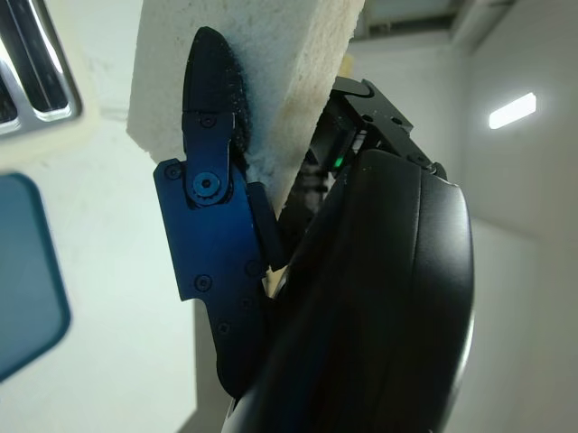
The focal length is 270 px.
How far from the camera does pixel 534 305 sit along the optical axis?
297.6cm

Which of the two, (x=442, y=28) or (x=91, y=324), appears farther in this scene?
(x=442, y=28)

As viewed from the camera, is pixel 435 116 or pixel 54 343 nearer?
pixel 54 343

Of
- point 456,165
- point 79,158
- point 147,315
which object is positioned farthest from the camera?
point 456,165

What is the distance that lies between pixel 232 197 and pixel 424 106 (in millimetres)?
5465

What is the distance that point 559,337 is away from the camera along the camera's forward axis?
265.0 cm

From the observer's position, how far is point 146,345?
0.530 metres

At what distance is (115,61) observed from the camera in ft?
1.462

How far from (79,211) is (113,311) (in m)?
0.178

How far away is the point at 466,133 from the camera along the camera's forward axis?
4.426 meters

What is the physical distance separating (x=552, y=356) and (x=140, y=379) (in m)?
3.977

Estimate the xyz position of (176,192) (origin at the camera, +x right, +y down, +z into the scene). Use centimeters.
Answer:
(-2.9, -0.5, 7.7)

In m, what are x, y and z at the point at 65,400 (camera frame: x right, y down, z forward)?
(-0.312, 0.274, 0.384)

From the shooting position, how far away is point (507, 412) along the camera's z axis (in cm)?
299.6

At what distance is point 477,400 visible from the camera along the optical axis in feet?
10.698

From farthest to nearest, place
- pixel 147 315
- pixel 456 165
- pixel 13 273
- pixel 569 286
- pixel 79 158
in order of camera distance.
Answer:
pixel 456 165 > pixel 569 286 > pixel 147 315 > pixel 79 158 > pixel 13 273

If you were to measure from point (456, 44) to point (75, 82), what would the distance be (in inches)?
244.18

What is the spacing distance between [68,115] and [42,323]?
0.292 meters

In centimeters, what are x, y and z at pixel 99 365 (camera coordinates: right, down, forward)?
(-29.2, 25.0, 43.6)

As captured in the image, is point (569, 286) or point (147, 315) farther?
point (569, 286)

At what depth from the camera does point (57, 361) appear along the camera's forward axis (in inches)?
14.67

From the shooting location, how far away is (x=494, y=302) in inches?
133.77

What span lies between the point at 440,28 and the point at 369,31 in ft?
4.027
